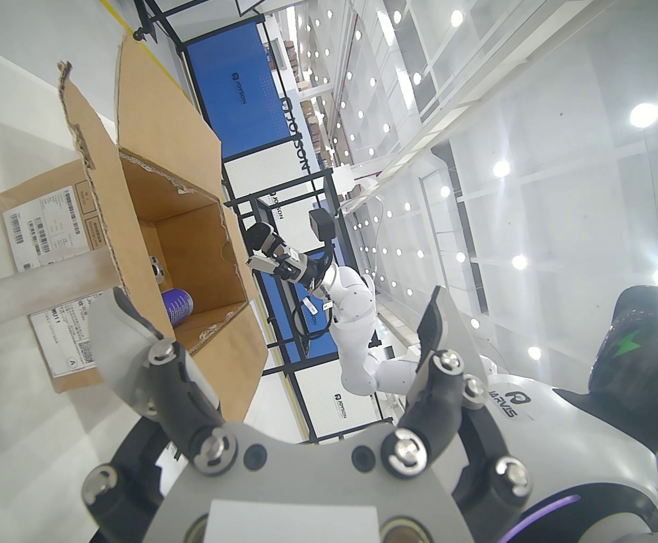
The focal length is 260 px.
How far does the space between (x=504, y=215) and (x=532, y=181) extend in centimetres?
59.8

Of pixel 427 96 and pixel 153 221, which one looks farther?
pixel 427 96

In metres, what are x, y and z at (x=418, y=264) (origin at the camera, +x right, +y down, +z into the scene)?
(2.022, -0.165, 5.865)

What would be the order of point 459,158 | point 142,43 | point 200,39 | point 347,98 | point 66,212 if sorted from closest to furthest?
point 66,212 < point 142,43 < point 200,39 < point 459,158 < point 347,98

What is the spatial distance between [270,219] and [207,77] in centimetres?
292.1

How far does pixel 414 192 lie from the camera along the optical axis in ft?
17.05

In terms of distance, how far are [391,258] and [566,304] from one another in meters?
3.87

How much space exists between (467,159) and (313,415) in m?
4.34

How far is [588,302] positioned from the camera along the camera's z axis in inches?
104.42

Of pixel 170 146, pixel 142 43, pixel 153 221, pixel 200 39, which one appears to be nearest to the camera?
pixel 170 146

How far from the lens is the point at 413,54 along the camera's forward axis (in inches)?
161.10

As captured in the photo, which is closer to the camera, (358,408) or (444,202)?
(358,408)

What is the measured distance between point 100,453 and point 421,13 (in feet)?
17.46

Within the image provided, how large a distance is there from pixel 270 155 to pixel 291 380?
3022mm

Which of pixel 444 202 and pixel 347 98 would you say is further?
pixel 347 98

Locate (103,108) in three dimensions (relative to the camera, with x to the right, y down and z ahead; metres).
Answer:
(-1.311, -0.958, 1.328)

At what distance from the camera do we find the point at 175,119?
13.39 inches

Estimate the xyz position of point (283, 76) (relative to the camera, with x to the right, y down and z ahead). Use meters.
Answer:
(-0.589, -2.529, 3.228)

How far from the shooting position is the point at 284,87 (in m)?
3.18

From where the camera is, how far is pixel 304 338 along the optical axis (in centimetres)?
125.3

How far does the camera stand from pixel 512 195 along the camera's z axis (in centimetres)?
322.6

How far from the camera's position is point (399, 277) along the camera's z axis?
6.52 metres

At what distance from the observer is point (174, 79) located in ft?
8.45
